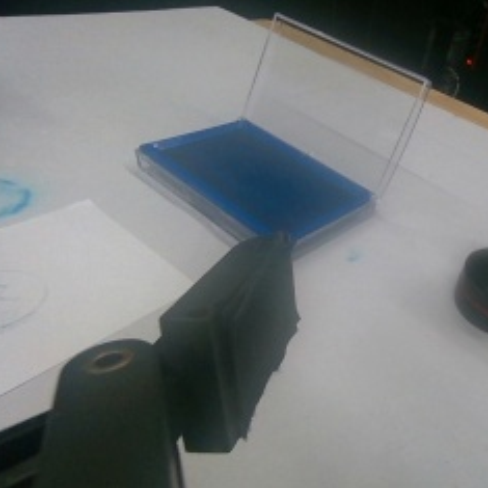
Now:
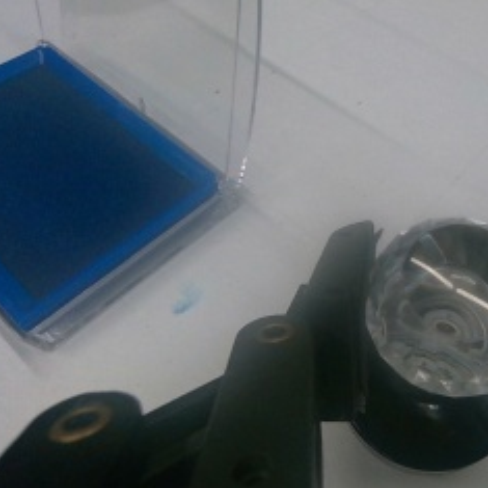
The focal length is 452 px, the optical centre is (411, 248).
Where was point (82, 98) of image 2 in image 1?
[274, 148]
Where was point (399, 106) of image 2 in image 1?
[455, 181]
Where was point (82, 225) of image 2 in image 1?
[296, 206]
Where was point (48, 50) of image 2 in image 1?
[246, 122]
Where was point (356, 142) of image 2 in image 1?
[434, 194]
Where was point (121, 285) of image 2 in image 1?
[317, 242]
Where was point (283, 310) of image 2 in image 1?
[413, 266]
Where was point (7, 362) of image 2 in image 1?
hidden
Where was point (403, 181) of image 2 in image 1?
[467, 216]
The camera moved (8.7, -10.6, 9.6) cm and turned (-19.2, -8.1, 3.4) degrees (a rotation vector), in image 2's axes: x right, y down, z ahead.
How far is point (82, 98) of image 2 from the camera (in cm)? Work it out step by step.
Same point in image 1: (274, 148)
Lens distortion: small
Without the rotation = (274, 148) rotated by (19.2, 8.1, -3.4) degrees = (317, -16)
Parallax in x = 317 - 82 = 235 px
Pixels from centre = 317 - 411 = -94 px
Depth = (focal length * move right - pixels from centre * move ahead) / parallax = (452 * 8.7 - (-94) * 9.6) / 235 = (3932.4 - (-902.4)) / 235 = 4834.8 / 235 = 20.6 cm
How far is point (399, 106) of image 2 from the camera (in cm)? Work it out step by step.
Same point in image 1: (455, 181)
Lens distortion: small
Without the rotation = (455, 181) rotated by (19.2, 8.1, -3.4) degrees = (521, 2)
Parallax in x = 521 - 399 = 122 px
Pixels from centre = 521 - 411 = 110 px
Depth = (focal length * move right - pixels from centre * move ahead) / parallax = (452 * 8.7 - 110 * 9.6) / 122 = (3932.4 - 1056) / 122 = 2876.4 / 122 = 23.6 cm
